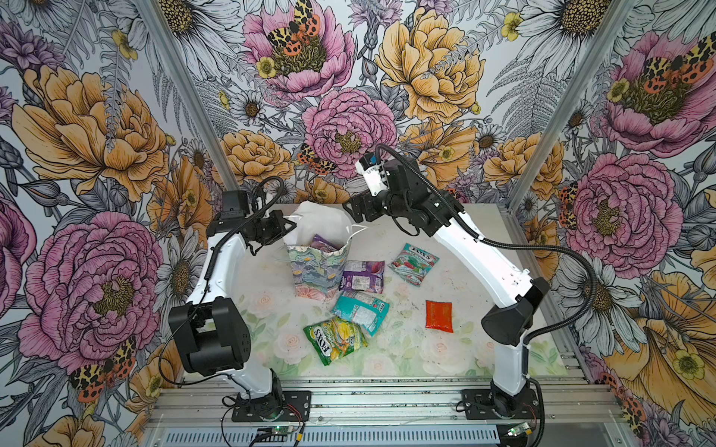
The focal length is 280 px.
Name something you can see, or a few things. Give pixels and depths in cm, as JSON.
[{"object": "green Fox's candy packet", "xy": [337, 335], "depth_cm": 84.5}]
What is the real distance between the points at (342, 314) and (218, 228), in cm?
44.9
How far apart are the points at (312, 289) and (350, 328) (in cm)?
18.4
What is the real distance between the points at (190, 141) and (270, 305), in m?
0.592
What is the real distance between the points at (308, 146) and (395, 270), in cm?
55.8
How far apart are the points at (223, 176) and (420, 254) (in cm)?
82.0
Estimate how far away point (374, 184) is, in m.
0.648
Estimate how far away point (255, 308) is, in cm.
93.9
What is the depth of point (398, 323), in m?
0.907
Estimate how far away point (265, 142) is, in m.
1.038
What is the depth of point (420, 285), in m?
0.985
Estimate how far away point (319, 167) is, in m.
1.127
